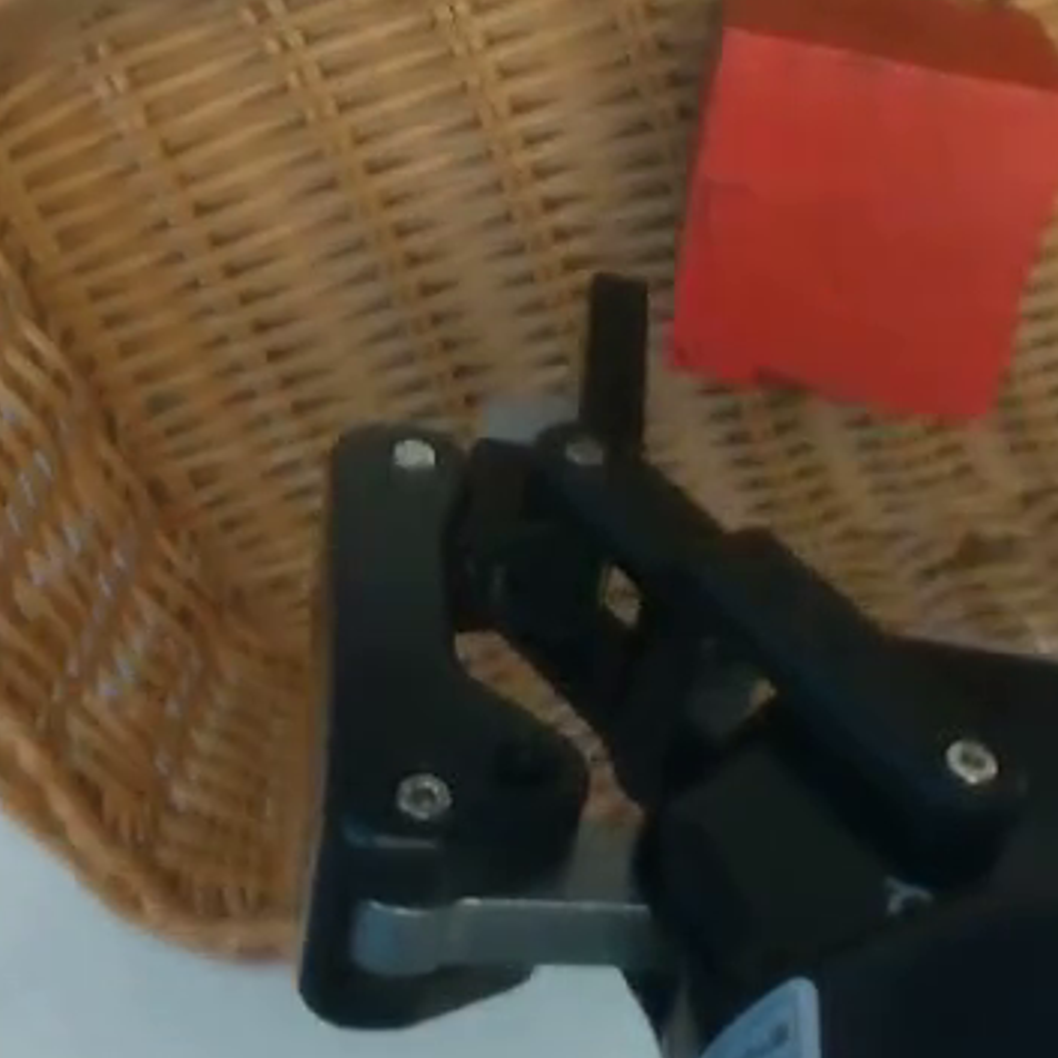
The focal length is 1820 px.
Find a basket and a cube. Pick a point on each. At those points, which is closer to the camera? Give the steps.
Basket: at (7, 430), depth ≈ 30.1 cm
Cube: at (867, 187), depth ≈ 23.2 cm
Depths: 23.2 < 30.1
Closer: cube
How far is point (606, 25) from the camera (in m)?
0.281
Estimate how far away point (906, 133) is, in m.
0.228
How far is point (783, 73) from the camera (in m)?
0.223
